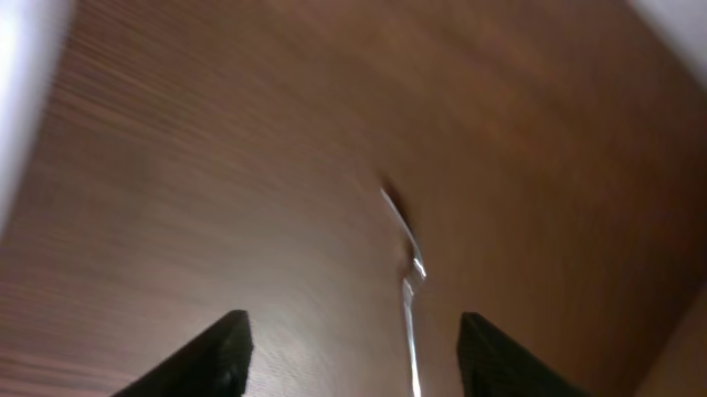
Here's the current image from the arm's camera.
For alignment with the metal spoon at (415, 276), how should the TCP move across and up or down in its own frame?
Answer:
Right 2.0 in, down 4.0 in
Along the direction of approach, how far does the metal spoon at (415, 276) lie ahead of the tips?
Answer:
6.2 in
